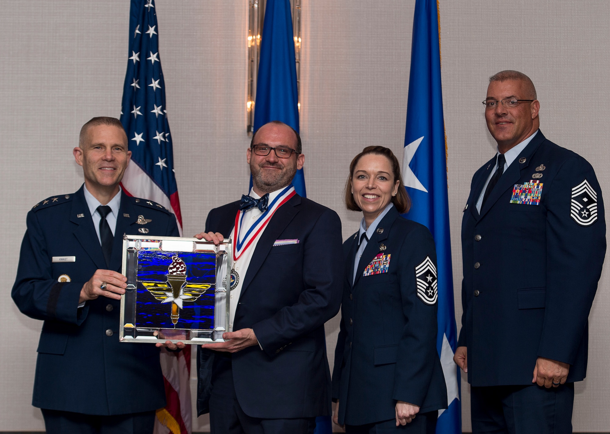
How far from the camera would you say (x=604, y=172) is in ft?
13.3

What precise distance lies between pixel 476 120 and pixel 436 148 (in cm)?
83

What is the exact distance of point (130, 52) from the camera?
3.64m

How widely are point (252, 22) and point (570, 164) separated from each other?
2551 millimetres

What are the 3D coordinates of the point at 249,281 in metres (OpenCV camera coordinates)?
(-0.24, 0.28, 2.38)

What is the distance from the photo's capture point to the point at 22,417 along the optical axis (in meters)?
3.90

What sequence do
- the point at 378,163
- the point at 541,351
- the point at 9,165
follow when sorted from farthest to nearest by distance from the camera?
the point at 9,165 → the point at 378,163 → the point at 541,351

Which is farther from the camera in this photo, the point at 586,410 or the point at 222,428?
the point at 586,410

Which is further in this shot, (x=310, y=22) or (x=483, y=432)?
(x=310, y=22)

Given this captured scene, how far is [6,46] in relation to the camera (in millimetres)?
4027

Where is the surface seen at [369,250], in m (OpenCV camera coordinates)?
(0.30, 0.16, 2.55)

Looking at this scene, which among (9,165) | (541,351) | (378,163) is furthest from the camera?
(9,165)

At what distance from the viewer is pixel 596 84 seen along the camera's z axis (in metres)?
4.10

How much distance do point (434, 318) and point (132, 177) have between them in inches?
83.3

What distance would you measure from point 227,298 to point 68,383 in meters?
0.74

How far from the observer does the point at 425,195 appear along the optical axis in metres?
3.43

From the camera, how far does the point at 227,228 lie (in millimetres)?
2617

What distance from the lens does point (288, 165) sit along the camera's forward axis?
2643 millimetres

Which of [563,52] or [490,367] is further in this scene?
[563,52]

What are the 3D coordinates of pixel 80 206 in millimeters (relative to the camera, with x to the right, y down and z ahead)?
(-999, -48, 2488)

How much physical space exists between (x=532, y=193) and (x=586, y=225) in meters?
0.25

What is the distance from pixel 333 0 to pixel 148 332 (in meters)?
2.93

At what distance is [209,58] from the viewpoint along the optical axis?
409 centimetres
